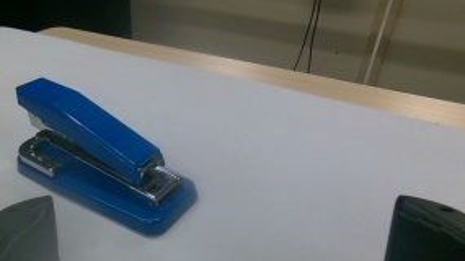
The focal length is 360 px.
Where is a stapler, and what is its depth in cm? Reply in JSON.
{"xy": [87, 157], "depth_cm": 22.9}
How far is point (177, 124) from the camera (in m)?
0.30
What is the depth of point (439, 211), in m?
0.08
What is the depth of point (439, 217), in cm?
8.0
